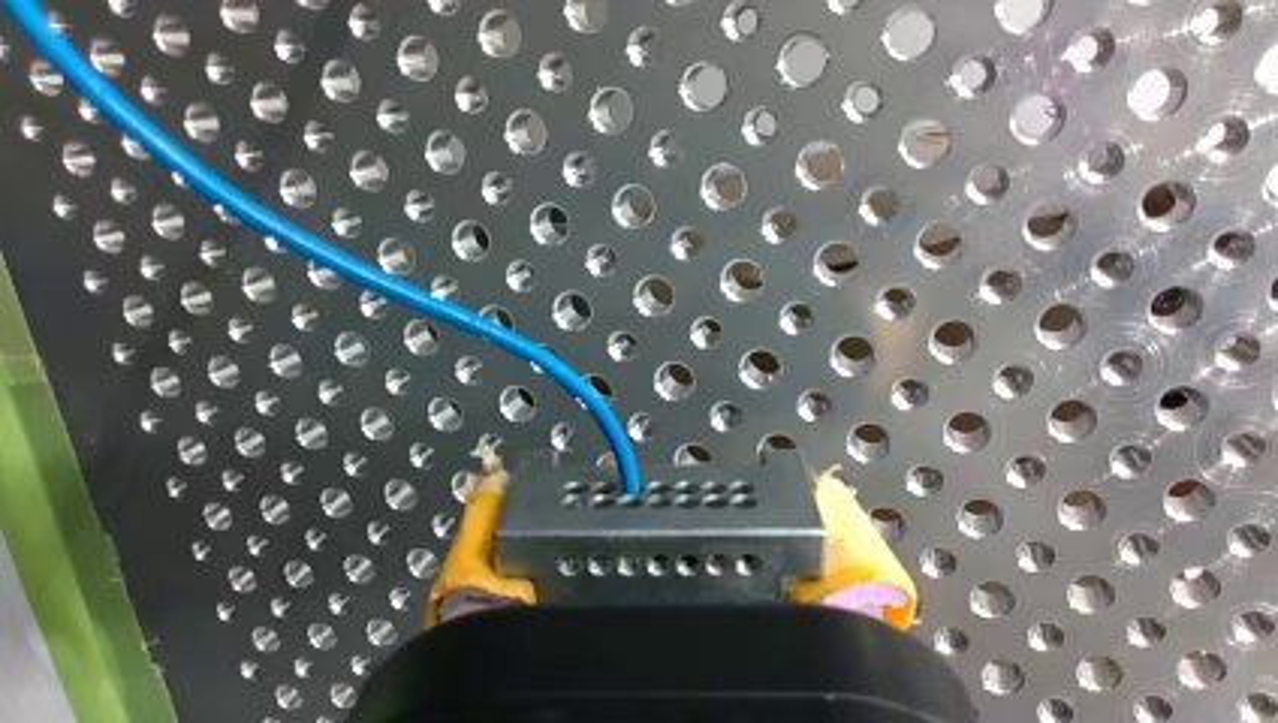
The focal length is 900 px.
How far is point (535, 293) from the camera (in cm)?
20.8
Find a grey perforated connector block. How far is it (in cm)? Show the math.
Pixel: (706, 540)
Edge pixels: (497, 541), (822, 525)
Span in the image = √((822 − 497)² + (541 − 525)²) = 325 px
True span ≈ 4.1 cm
Depth = focal length × true span / span in the image = 900 × 4.1 / 325 = 11.4 cm
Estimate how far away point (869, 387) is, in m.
0.19
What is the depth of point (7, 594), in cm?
29.6
